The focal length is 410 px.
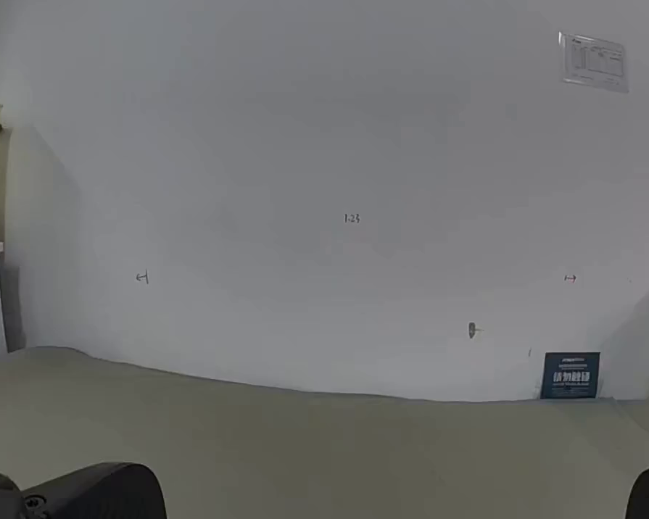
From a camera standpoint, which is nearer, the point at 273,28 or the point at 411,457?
the point at 411,457

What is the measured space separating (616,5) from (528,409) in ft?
4.099

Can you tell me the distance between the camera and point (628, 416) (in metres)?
0.803

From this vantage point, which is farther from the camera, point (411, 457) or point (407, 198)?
point (407, 198)

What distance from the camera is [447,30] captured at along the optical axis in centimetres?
100.0

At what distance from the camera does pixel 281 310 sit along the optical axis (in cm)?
114.6

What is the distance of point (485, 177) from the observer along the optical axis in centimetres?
102.0

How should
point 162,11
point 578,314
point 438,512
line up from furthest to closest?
point 162,11 > point 578,314 > point 438,512

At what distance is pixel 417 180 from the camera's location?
3.454 feet

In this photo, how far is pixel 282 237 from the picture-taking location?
3.706 feet

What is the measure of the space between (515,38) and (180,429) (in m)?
1.309

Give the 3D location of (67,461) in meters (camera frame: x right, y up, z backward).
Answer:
(-0.503, -0.368, -0.635)

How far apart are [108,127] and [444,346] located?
4.077 feet

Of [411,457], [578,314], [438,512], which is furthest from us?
[578,314]

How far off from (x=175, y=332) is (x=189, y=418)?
379 millimetres

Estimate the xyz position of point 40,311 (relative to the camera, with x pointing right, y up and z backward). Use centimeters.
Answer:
(-107.4, -18.2, -132.9)

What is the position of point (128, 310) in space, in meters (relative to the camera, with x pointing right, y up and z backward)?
(-0.635, -0.158, -1.244)

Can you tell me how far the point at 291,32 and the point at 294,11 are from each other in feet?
0.231

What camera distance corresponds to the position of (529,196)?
1001 mm

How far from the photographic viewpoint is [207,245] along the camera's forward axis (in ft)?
3.849

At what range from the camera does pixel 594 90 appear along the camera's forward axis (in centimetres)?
93.6

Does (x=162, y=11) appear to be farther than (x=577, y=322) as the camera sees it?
Yes

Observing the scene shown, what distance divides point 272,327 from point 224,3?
0.988m
